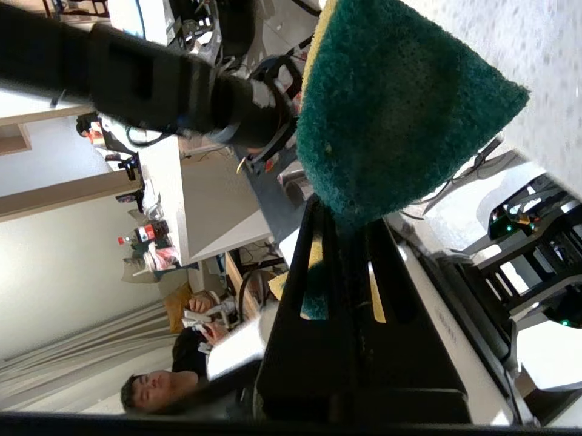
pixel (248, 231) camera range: 178.2 centimeters
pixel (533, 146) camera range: 22.8 centimeters
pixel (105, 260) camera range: 387.9 centimeters
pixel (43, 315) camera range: 389.8 centimeters
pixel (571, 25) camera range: 19.3 centimeters
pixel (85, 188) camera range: 349.8 centimeters
